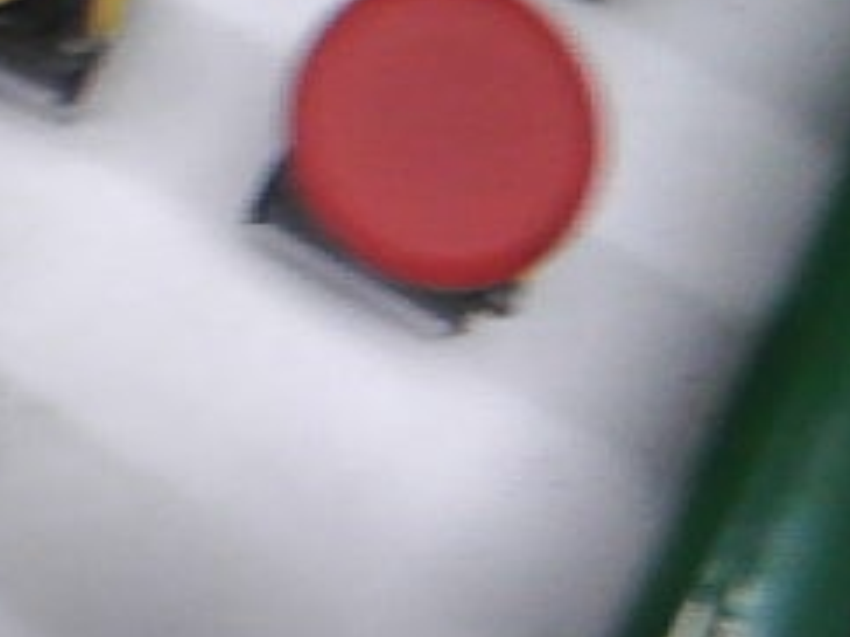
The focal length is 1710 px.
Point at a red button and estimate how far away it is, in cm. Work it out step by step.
Position in the image: (442, 99)
Endpoints: (292, 131), (596, 131)
Apparent span = 596 - 292 = 304 px
Actual span ~ 3.6 cm
Depth = focal length * actual span / apparent span = 1710 * 3.6 / 304 = 20.2 cm
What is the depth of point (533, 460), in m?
0.275
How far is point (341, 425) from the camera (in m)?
0.275
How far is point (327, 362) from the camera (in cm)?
27.6
